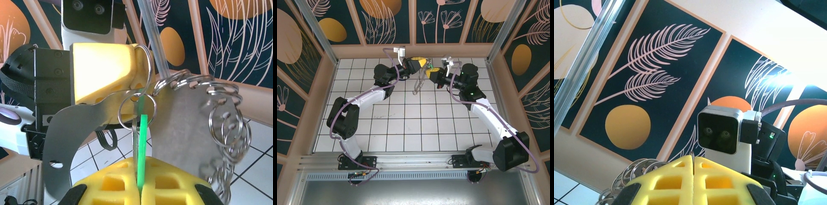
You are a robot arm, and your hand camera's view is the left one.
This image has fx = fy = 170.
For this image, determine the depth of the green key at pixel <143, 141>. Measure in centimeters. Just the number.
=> 6.4
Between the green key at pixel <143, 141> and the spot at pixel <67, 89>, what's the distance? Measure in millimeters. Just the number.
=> 99
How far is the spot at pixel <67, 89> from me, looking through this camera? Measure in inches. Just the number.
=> 5.4
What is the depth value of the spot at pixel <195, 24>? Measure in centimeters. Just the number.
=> 58.2
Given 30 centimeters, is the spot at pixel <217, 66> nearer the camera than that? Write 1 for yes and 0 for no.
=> 0
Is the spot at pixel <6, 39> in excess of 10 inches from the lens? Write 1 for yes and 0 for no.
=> 1
